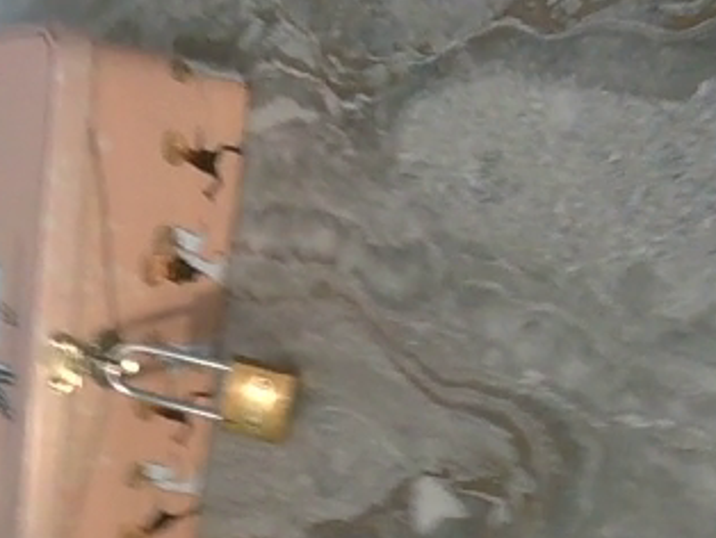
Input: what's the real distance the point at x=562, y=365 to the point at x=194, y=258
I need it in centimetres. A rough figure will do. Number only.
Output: 17
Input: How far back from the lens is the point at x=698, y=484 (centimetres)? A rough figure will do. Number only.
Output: 23
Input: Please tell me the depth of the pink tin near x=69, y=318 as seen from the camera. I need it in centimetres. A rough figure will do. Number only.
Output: 33
